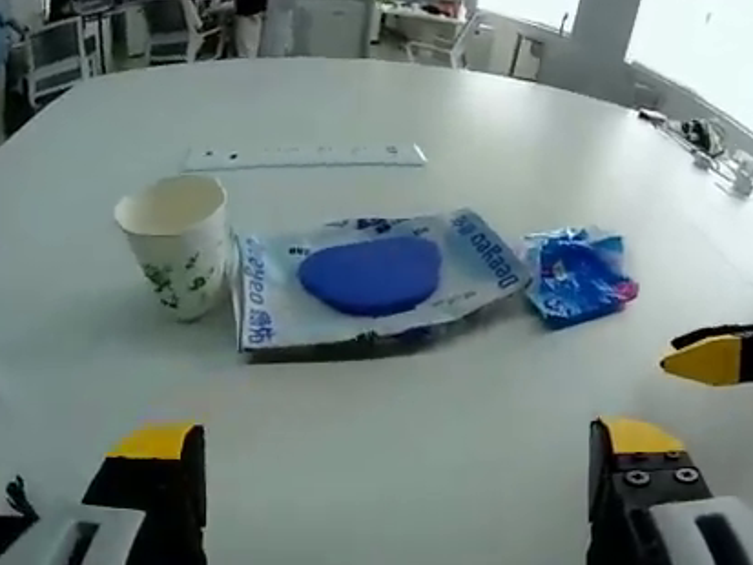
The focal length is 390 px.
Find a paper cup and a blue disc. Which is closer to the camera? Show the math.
Paper cup: pixel (174, 245), depth ≈ 18.9 cm
Blue disc: pixel (378, 274), depth ≈ 28.0 cm
Depths: 18.9 < 28.0
Closer: paper cup
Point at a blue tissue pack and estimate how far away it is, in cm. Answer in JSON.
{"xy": [582, 274], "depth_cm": 32.6}
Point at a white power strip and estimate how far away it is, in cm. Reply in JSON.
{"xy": [301, 155], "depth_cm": 43.6}
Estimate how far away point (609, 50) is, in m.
2.148
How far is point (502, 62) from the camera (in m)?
3.279
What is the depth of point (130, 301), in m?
0.237
